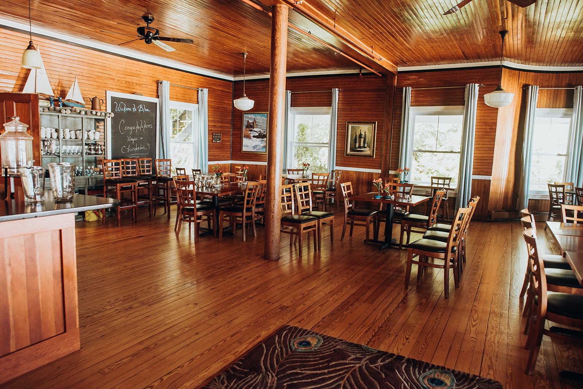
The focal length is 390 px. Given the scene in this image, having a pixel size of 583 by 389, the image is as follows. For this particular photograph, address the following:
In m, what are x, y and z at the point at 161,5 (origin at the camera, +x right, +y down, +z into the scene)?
(-1.89, -2.75, 5.69)

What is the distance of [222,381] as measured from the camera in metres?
2.52

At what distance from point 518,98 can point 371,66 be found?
3307 millimetres

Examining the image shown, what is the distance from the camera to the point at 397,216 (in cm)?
652

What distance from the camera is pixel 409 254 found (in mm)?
4250

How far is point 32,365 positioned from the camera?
258cm

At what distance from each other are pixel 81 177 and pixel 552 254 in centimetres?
802

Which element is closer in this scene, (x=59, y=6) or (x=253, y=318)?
(x=253, y=318)

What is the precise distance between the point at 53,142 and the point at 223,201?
10.5 ft

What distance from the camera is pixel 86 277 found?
4.37 meters

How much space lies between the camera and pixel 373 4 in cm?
527

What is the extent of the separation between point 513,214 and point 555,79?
10.1 feet

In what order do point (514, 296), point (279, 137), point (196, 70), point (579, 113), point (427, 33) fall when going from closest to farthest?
point (514, 296)
point (279, 137)
point (427, 33)
point (579, 113)
point (196, 70)

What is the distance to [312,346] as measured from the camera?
9.85 feet

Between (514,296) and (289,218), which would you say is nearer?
(514,296)

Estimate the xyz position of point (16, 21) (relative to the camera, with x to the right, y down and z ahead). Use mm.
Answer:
(-4530, -2859, 6461)

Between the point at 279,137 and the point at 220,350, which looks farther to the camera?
the point at 279,137

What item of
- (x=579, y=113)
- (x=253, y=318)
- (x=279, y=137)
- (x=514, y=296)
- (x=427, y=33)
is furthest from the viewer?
(x=579, y=113)

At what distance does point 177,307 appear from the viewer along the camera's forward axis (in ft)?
11.9

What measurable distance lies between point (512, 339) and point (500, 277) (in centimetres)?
176

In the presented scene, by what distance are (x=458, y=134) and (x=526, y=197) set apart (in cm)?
201

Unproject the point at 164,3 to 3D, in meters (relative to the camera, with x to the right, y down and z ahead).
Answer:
(-1.81, -2.73, 5.59)

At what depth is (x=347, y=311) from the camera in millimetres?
3695
